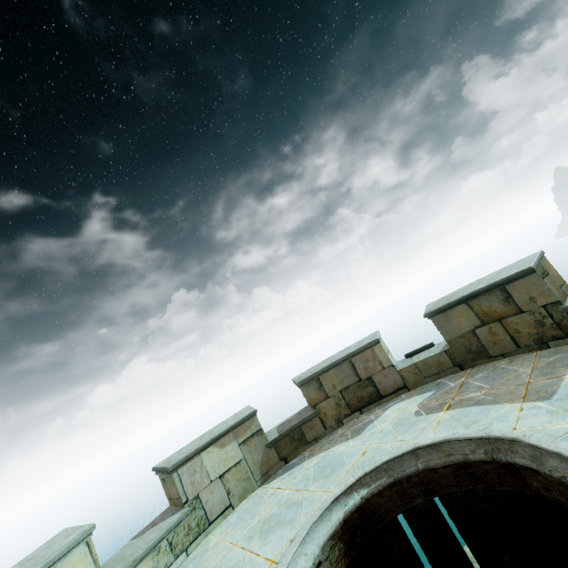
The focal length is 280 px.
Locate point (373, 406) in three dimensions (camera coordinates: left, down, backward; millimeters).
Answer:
(-2212, 3048, -7043)

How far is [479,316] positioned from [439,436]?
2812 mm

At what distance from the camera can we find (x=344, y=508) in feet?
13.4

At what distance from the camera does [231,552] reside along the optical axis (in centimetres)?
437

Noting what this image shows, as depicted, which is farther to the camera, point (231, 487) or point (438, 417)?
point (231, 487)

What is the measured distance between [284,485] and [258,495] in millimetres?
658

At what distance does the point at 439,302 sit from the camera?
6500 millimetres

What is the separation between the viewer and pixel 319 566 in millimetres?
3588

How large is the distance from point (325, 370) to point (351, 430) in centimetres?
148

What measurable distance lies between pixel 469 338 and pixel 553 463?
339cm

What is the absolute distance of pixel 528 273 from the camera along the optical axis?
491 cm

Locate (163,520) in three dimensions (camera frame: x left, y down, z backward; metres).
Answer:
(2.20, 4.33, -5.20)

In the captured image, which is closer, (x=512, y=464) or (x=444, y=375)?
(x=512, y=464)

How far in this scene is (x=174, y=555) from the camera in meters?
4.86

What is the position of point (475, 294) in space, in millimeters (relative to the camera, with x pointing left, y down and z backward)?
(-3828, 204, -5684)

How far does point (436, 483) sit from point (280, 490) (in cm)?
291

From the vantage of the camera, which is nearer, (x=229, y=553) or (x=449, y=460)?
(x=449, y=460)

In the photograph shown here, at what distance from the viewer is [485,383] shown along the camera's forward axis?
510 centimetres

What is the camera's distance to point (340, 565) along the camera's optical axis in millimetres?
3744

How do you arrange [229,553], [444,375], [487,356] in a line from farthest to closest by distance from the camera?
[444,375], [487,356], [229,553]

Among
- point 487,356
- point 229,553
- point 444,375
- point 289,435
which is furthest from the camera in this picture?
point 289,435

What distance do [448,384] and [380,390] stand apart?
161cm

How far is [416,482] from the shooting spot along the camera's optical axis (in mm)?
4160
